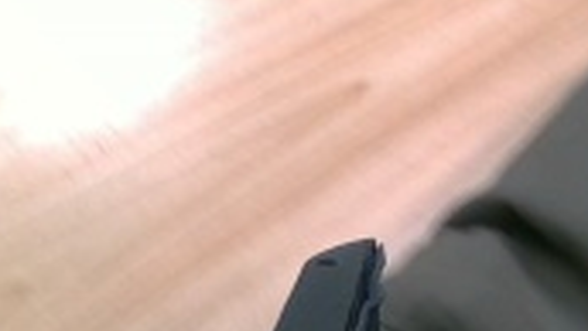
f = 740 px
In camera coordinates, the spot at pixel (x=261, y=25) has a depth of 8.2 in.
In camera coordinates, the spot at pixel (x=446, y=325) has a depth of 5.8 in.
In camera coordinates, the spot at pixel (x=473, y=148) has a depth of 7.1 in.
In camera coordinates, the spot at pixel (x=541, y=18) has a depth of 8.2 in.
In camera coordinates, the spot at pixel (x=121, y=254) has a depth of 6.6 in.
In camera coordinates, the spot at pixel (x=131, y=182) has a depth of 7.0 in.
